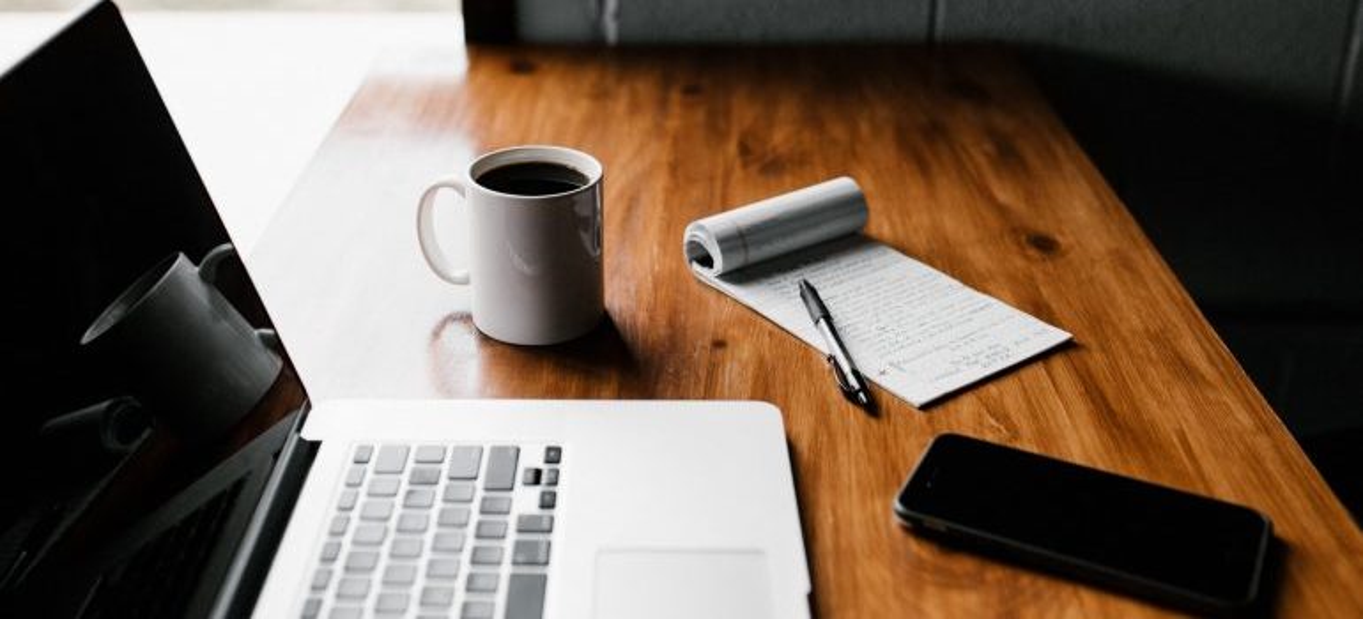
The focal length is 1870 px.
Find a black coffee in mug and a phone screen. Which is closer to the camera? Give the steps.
Black coffee in mug: at (533, 179), depth ≈ 97.1 cm
Phone screen: at (1087, 517), depth ≈ 83.3 cm
Depths: 83.3 < 97.1
Closer to the camera: phone screen
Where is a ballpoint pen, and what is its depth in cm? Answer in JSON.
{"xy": [836, 351], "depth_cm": 95.9}
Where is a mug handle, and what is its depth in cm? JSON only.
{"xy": [431, 232], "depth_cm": 99.9}
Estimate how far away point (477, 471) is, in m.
0.85
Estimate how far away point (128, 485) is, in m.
0.77
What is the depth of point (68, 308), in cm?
75.0
